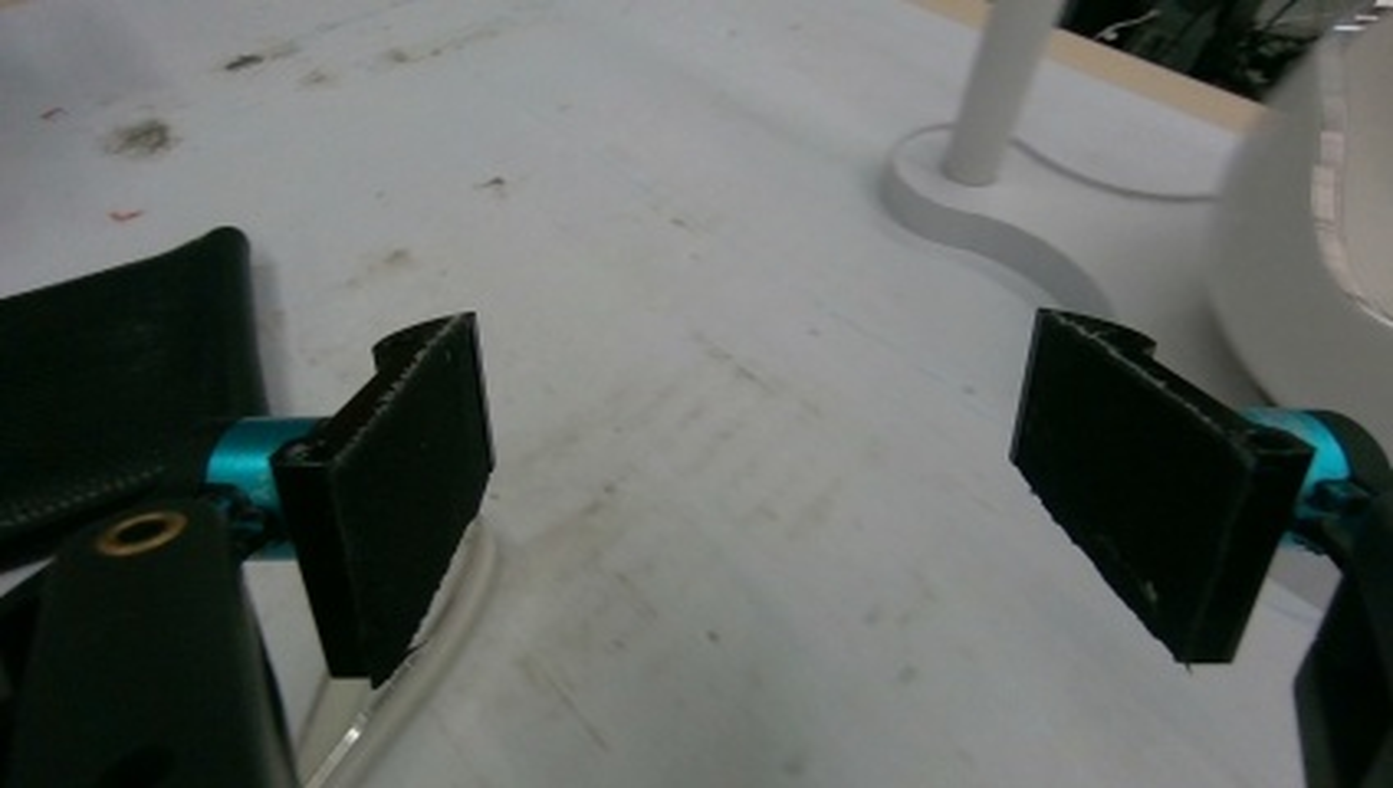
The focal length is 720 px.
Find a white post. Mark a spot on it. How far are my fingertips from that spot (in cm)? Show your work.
Where the fingertips would meet: pixel (752, 434), depth ≈ 11.2 cm
White post: pixel (1003, 87), depth ≈ 22.6 cm
Forward = object depth − fingertip depth = 22.6 − 11.2 = 11.4 cm
Right of the fingertips ≈ 8.9 cm
Down from the fingertips ≈ -10.4 cm
Distance = √(forward² + right² + down²) = √(11.4² + 8.9² + (-10.4)²) = 17.8 cm
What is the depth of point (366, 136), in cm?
29.7
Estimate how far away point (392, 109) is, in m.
0.31
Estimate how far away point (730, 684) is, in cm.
15.9
